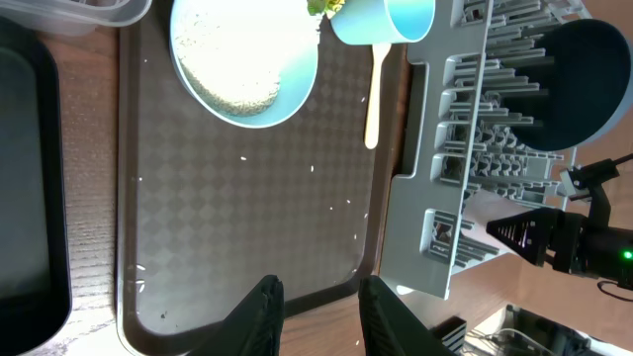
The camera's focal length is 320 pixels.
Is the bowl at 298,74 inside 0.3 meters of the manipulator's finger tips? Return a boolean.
true
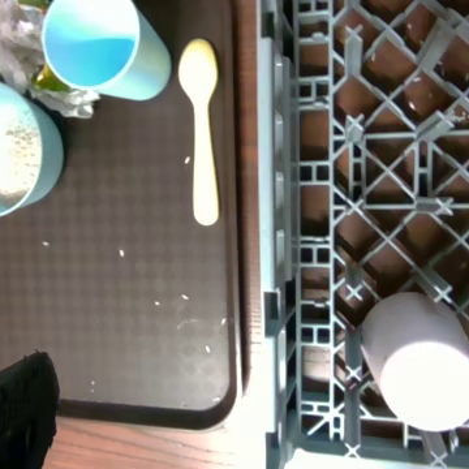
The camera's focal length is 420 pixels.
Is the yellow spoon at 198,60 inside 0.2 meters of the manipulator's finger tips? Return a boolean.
false
